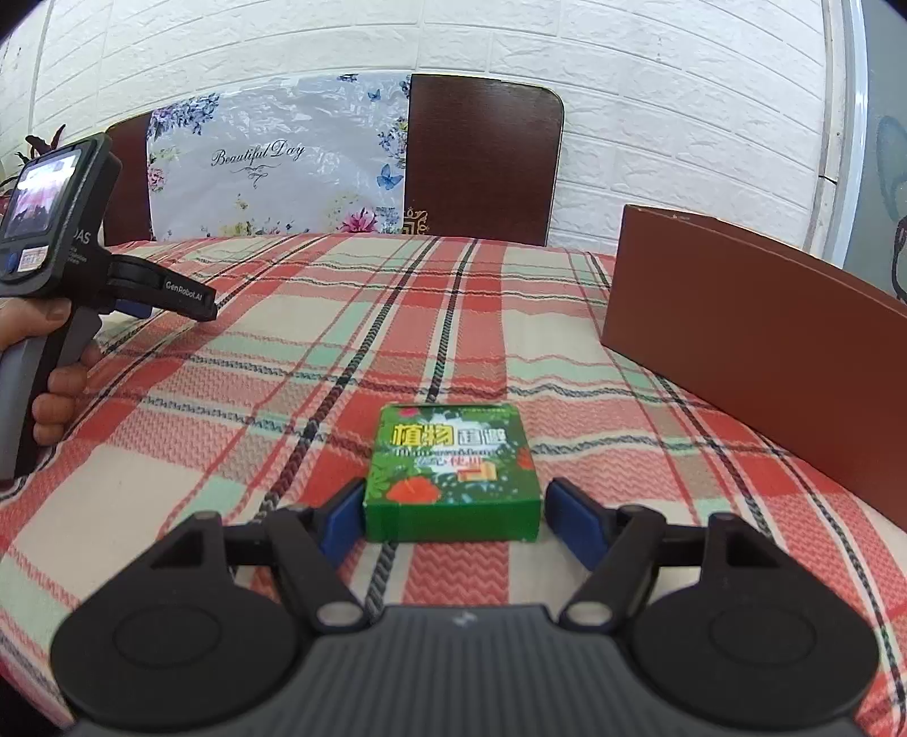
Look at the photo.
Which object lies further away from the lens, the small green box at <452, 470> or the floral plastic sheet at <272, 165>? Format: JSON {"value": "floral plastic sheet"}
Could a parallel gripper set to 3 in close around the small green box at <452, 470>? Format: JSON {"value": true}
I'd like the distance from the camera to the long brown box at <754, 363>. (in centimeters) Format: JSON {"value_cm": 19.5}
